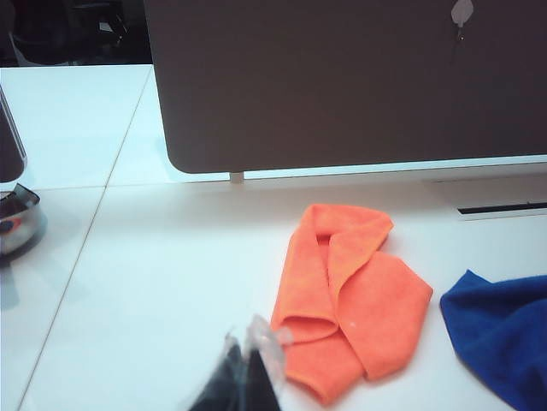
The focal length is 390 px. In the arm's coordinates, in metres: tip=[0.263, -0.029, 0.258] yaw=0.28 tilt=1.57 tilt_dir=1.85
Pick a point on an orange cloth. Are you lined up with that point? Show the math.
Orange cloth: at (350, 300)
Where the gripper would land, going straight down: below the image
Gap right in the image ≈ 0.078 m
Gap up in the image ≈ 0.241 m
Image right, in the arm's axes = (cos(yaw), sin(yaw)) = (cos(0.28), sin(0.28)) = (0.961, 0.276)
Image up, in the arm's axes = (-sin(yaw), cos(yaw)) = (-0.276, 0.961)
Move = gap right × image right + gap up × image up = 0.078 × (0.961, 0.276) + 0.241 × (-0.276, 0.961) = (0.008, 0.253) m
Target = tip + move = (0.263, -0.029) + (0.008, 0.253) = (0.271, 0.224) m
Length of the move = √(0.008² + 0.253²) = 0.253 m
Lined up (within 0.02 m)? 0.253 ≥ 0.02, so no
